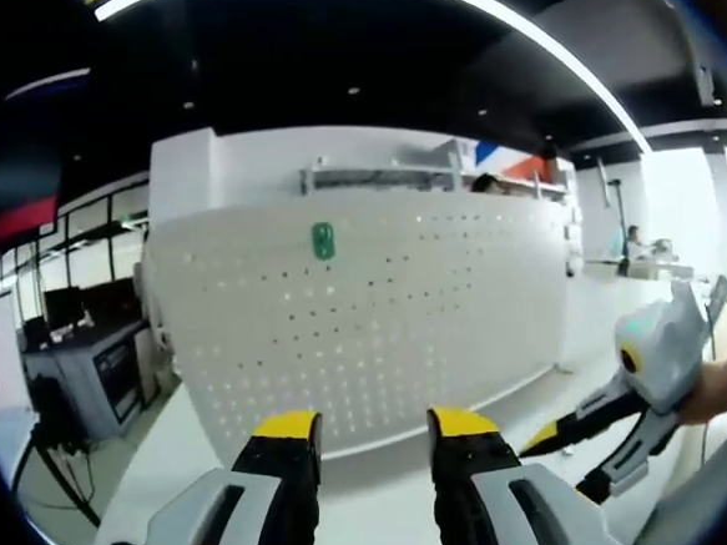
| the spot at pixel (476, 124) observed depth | 281.5 centimeters |
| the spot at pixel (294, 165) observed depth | 265.1 centimeters |
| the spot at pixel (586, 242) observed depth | 366.9 centimeters |
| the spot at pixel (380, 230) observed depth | 33.4 centimeters |
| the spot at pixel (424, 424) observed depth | 37.2 centimeters |
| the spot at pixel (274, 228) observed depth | 29.7 centimeters |
